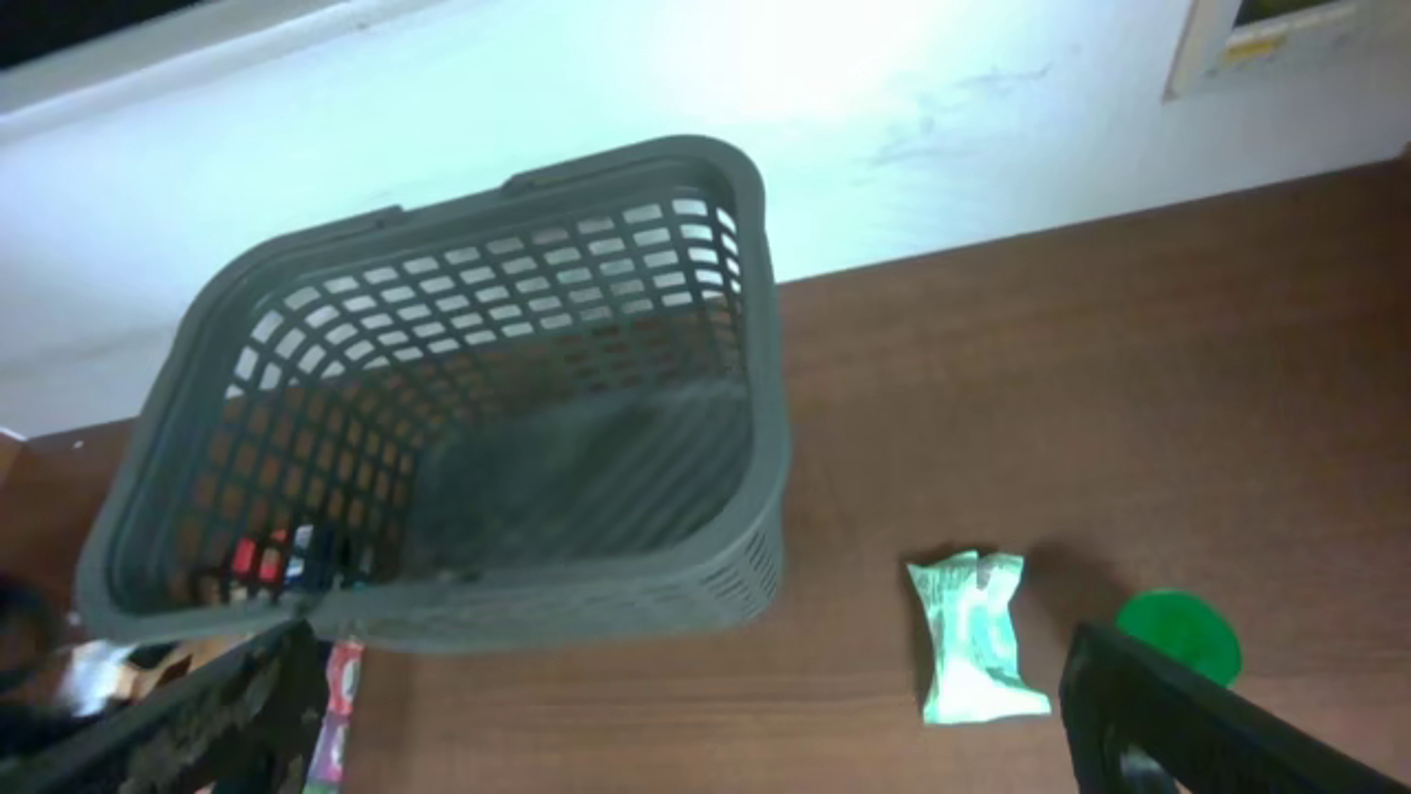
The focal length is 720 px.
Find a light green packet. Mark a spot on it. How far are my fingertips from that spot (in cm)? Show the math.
Where the fingertips would meet: pixel (697, 658), depth ≈ 9.5 cm
Light green packet: pixel (966, 585), depth ≈ 51.6 cm
Ahead = object depth − fingertip depth = 51.6 − 9.5 = 42.1 cm
Right of the fingertips ≈ 19.4 cm
Down from the fingertips ≈ 10.3 cm
Total distance = √(ahead² + right² + down²) = √(42.1² + 19.4² + 10.3²) = 47.5 cm
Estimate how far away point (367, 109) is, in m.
0.558
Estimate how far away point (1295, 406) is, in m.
0.559
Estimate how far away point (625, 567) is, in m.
0.337
